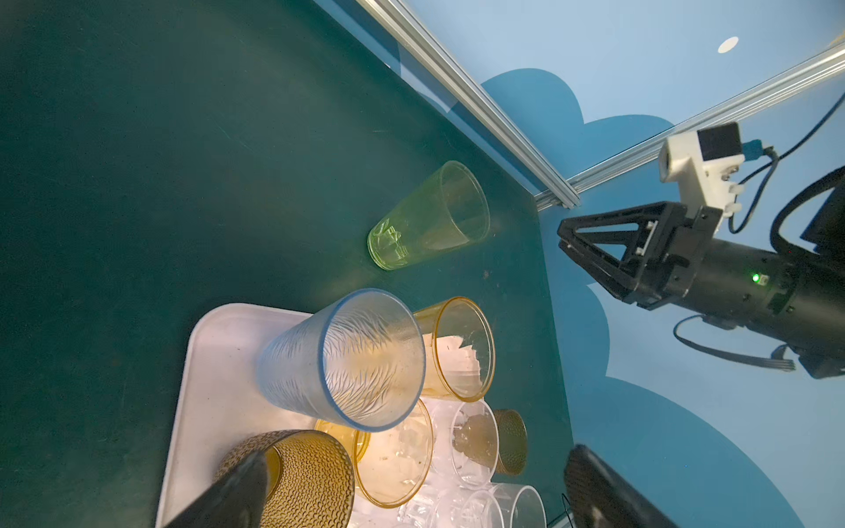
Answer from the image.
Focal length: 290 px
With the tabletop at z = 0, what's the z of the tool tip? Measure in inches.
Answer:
8.4
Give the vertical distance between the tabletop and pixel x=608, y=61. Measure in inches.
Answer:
10.0
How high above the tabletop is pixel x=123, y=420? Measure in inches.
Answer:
0.0
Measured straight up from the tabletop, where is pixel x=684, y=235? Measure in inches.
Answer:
11.3
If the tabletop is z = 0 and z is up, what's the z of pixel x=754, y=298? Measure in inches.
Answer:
12.2
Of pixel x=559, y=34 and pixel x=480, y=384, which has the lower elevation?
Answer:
pixel x=480, y=384
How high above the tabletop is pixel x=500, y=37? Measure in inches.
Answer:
5.7
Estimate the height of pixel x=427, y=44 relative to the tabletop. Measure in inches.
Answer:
3.3
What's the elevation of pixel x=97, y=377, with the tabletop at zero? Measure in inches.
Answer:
0.0
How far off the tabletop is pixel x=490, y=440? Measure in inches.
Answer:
3.1
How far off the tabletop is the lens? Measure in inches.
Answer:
11.5
